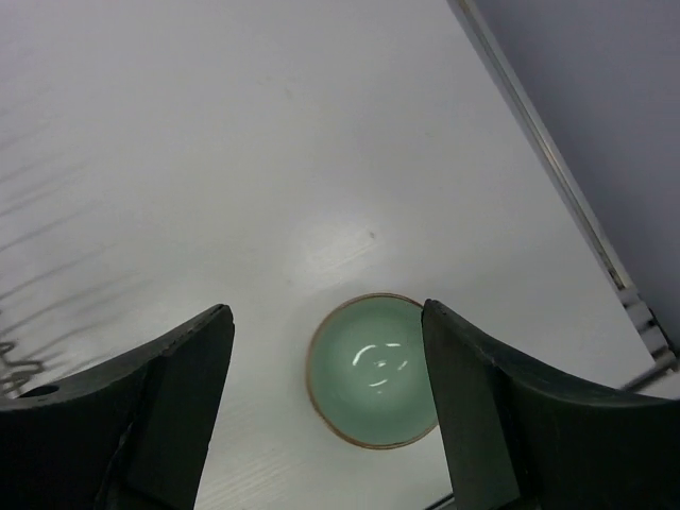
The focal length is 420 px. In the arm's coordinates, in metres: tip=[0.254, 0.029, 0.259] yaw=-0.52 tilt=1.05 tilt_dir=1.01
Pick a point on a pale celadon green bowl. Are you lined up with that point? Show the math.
Pale celadon green bowl: pixel (369, 390)
Spot straight below the gripper: (318, 325)
Offset right in the picture ~ 0.044 m
Offset up in the picture ~ -0.057 m
Picture right, in the arm's axes = (cos(yaw), sin(yaw)) = (cos(-0.52), sin(-0.52)) = (0.868, -0.497)
Picture up, in the arm's axes = (-sin(yaw), cos(yaw)) = (0.497, 0.868)
Move = offset right * picture right + offset up * picture up = 0.044 * (0.868, -0.497) + (-0.057) * (0.497, 0.868) = (0.010, -0.071) m
Target = tip + move = (0.254, 0.029) + (0.010, -0.071) = (0.264, -0.042) m
Distance to move = sqrt(0.010**2 + (-0.071)**2) = 0.072 m
Lined up (within 0.02 m)? 0.072 >= 0.02, so no
